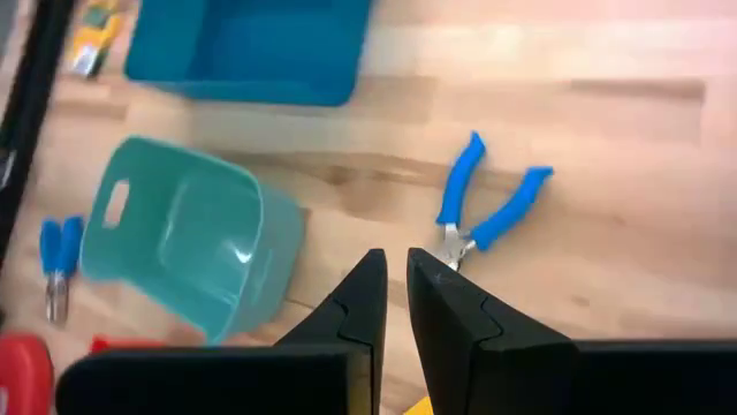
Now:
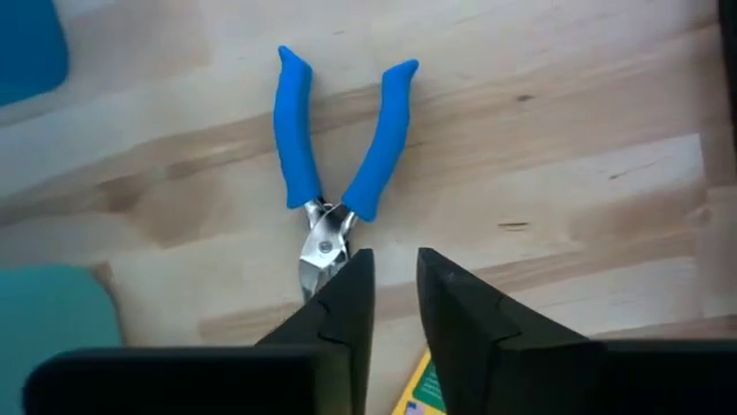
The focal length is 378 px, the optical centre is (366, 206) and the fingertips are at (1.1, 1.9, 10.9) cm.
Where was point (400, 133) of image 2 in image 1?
[523, 208]
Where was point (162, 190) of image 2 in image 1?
[363, 183]
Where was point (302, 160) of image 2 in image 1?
[456, 199]
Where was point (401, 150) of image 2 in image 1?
[520, 218]
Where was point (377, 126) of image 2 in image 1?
[511, 198]
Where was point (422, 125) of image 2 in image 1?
[541, 209]
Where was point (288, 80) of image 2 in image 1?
[469, 152]
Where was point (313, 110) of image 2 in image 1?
[476, 174]
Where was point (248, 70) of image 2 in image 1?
[446, 137]
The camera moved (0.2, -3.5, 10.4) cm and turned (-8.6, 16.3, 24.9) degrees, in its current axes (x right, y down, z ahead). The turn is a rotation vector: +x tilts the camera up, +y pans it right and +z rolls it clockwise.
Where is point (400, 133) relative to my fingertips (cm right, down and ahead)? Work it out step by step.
In image 1: (523, 208)
Lens distortion: small
Without the rotation = (523, 208) rotated by (8.6, -16.3, -24.9) degrees = (388, 113)
Disparity in y = 113 - 133 = -20 px
Pixels from centre = 113 - 206 = -93 px
Depth = (focal length * move down - pixels from centre * move ahead) / disparity = (378 * (-3.5) - (-93) * 10.4) / (-20) = (-1323 - (-967.2)) / (-20) = -355.8 / (-20) = 17.8 cm
Right of the camera = (x - centre x) * depth / focal length = (400 - 366) * 17.8 / 378 = 1.6 cm
Down from the camera = (y - centre y) * depth / focal length = (133 - 206) * 17.8 / 378 = -3.4 cm
From the fingertips = (right, down, depth) - fingertips = (1.6, -3.4, 17.8) - (1.1, 1.9, 10.9) = (0.5, -5.3, 6.9) cm
Between the fingers? no
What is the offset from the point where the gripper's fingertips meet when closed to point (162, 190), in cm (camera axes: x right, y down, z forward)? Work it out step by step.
In image 1: (363, 183)
Lens distortion: small
Without the rotation = (363, 183) rotated by (8.6, -16.3, -24.9) degrees = (231, 152)
Disparity in x = 231 - 162 = 69 px
Pixels from centre = 231 - 366 = -135 px
Depth = (focal length * move right - pixels from centre * move ahead) / disparity = (378 * 0.2 - (-135) * 10.4) / 69 = (75.6 - (-1404)) / 69 = 1479.6 / 69 = 21.4 cm
Right of the camera = (x - centre x) * depth / focal length = (162 - 366) * 21.4 / 378 = -11.5 cm
Down from the camera = (y - centre y) * depth / focal length = (190 - 206) * 21.4 / 378 = -0.9 cm
From the fingertips = (right, down, depth) - fingertips = (-11.5, -0.9, 21.4) - (1.1, 1.9, 10.9) = (-12.6, -2.8, 10.5) cm
Between the fingers? no
